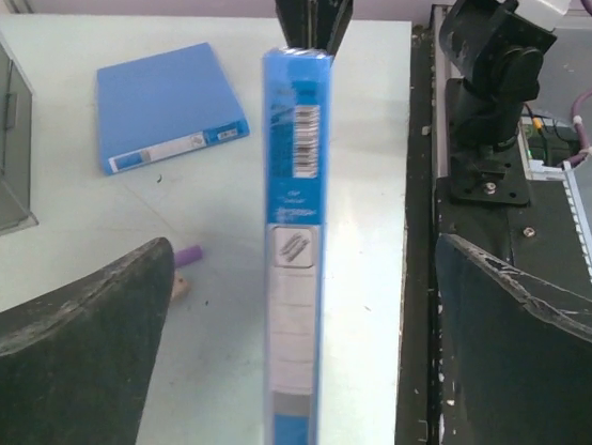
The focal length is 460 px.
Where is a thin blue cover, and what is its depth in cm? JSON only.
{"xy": [167, 102], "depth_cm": 55.0}
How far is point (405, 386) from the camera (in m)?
0.320
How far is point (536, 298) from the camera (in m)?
0.091
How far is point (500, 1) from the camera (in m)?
0.371
